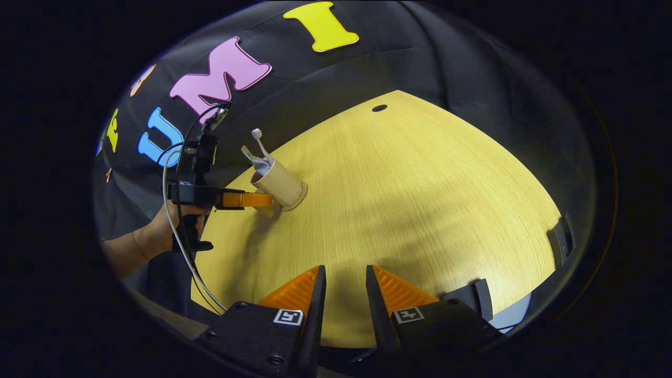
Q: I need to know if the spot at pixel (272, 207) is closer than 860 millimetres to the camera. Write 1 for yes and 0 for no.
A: 1
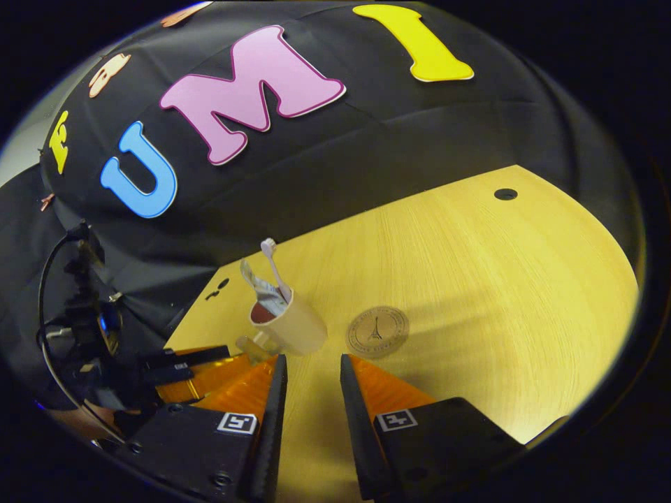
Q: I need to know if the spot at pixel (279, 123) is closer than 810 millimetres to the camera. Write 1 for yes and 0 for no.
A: 1
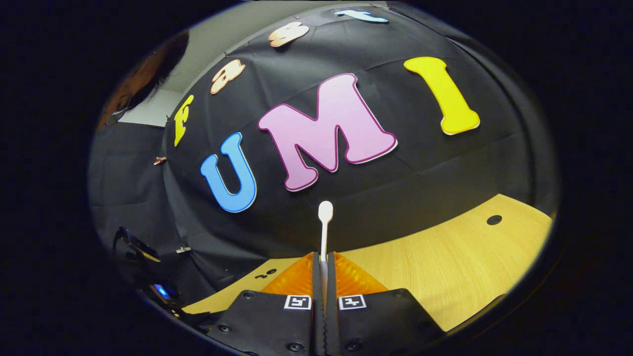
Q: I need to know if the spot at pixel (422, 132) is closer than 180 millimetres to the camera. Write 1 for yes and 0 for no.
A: 0
